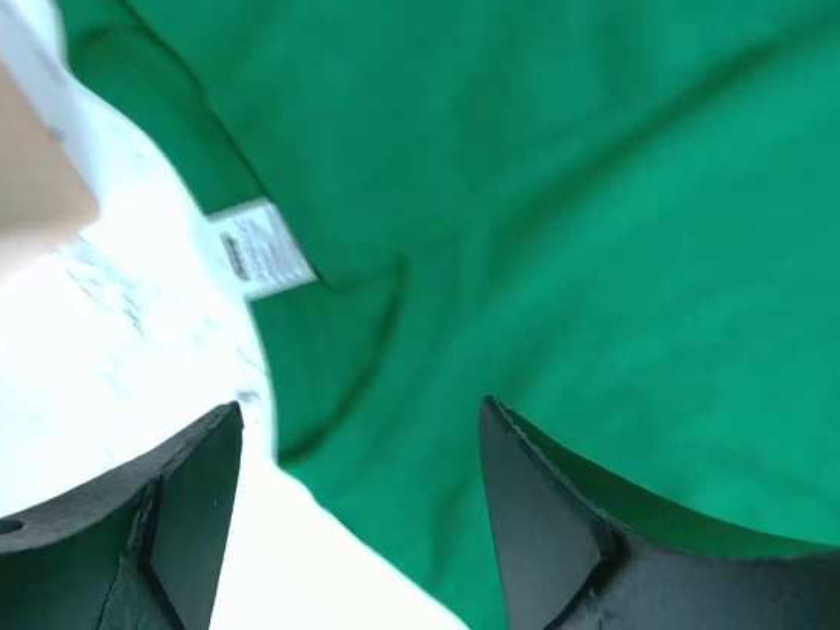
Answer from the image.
- Let me know the depth of the cloth at (556,191). (in millimetres) Number only.
= 204
- Let me know the depth of the white care label at (267,259). (in millimetres) Number only.
= 217
- What would you say the width of the white care label at (267,259) is in millimetres? Number only.
= 26
